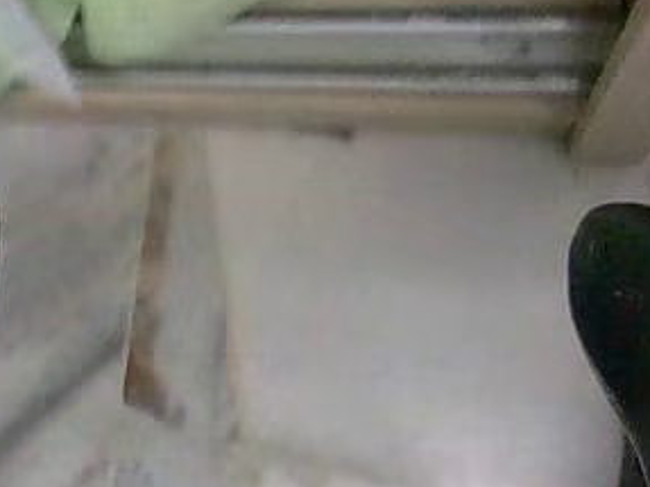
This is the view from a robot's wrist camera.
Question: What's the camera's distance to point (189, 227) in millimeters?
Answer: about 648 millimeters

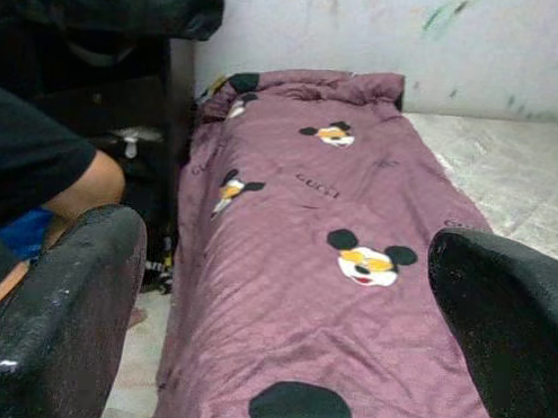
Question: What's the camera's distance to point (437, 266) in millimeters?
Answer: about 101 millimeters

